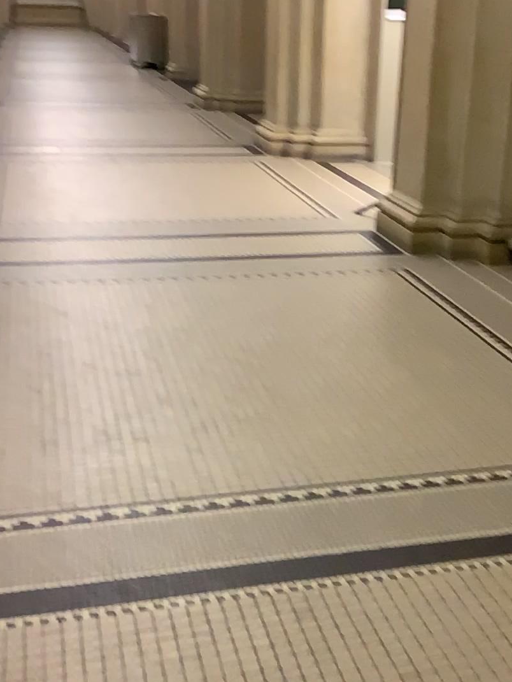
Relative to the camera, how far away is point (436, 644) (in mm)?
2460

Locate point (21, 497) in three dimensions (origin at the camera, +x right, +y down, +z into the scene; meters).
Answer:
(-0.72, 0.48, 3.17)

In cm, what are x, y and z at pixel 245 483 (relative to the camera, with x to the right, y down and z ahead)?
(-3, 46, 327)

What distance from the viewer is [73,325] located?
15.5 feet

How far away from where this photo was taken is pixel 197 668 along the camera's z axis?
93.2 inches

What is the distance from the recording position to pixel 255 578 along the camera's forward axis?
274 centimetres

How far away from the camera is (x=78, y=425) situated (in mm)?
3680

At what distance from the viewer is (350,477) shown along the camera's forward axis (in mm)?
3309

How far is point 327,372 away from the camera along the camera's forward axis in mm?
4219

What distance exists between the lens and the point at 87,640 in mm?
2477

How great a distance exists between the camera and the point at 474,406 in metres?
3.90
